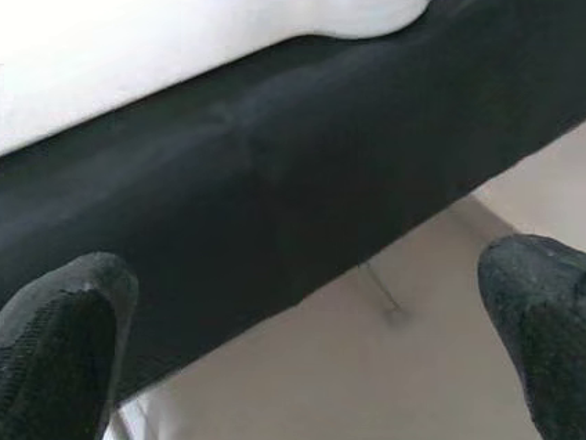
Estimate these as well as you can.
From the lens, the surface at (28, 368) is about 0.07 meters away.
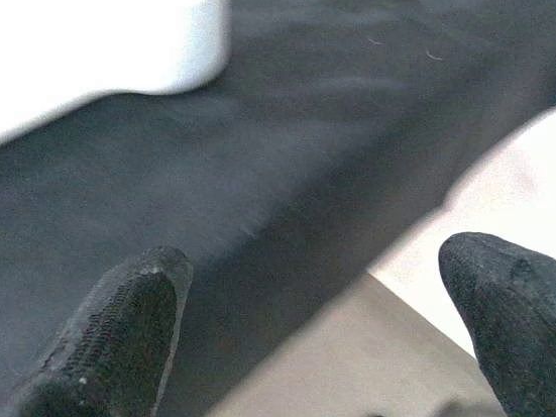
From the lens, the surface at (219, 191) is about 0.19 meters away.
